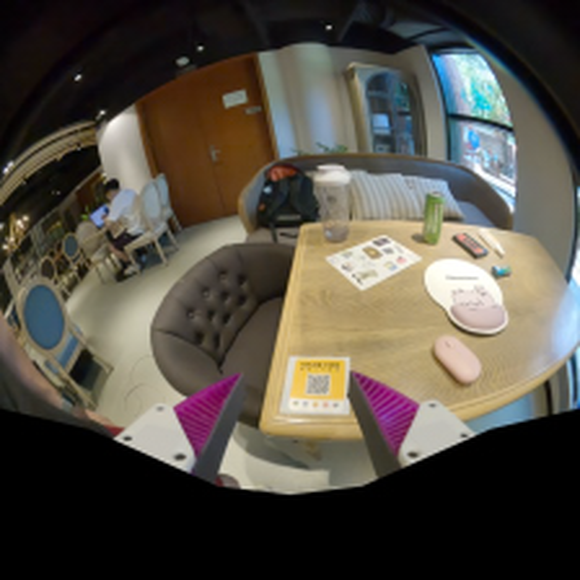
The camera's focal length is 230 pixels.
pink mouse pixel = <457, 358>
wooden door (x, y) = <203, 130>
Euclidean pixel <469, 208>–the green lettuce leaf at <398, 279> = can't see any green lettuce leaf
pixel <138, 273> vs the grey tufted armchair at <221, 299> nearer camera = the grey tufted armchair at <221, 299>
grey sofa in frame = Y
